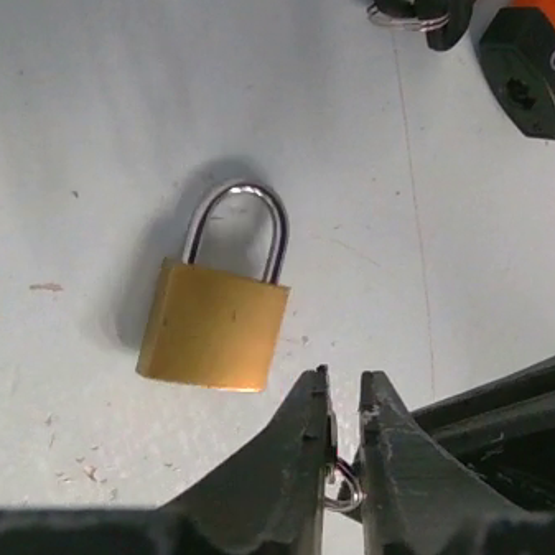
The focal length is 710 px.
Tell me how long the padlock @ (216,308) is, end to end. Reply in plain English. The longest side of the padlock @ (216,308) is approximately 6 cm.
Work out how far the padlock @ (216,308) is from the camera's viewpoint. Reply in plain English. The picture puts the padlock @ (216,308) at a depth of 19 cm.
